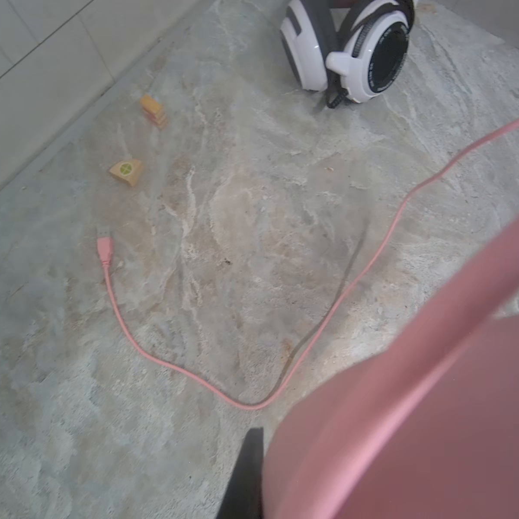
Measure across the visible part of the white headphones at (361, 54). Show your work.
True size ≈ 14.6 cm
Endpoints: (286, 54), (405, 54)
Apparent size = 405 - 286 = 119 px
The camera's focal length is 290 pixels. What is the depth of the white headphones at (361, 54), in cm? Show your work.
Depth = focal length × true size / apparent size = 290 × 14.6 / 119 = 35.6 cm
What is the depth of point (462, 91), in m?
0.417
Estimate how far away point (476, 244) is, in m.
0.362
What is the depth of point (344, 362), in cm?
32.4
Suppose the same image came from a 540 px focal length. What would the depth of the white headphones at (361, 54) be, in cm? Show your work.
Depth = focal length × true size / apparent size = 540 × 14.6 / 119 = 66.3 cm
